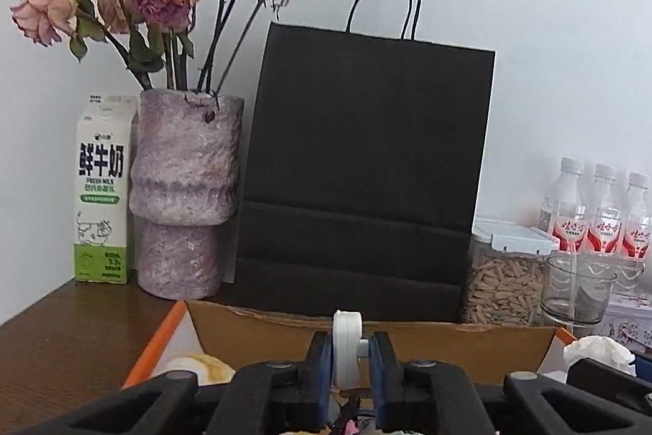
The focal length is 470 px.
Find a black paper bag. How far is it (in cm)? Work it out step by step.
Position in the image: (367, 130)
Endpoints: (251, 131), (480, 162)
Span in pixels = sqrt((480 - 251)^2 + (162 - 131)^2) = 231 px
Real span: about 24.7 cm
Distance from the camera = focal length * real span / span in pixels = 470 * 24.7 / 231 = 50.3 cm
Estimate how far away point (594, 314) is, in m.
0.500
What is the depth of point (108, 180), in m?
0.500
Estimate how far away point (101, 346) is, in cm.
38.0
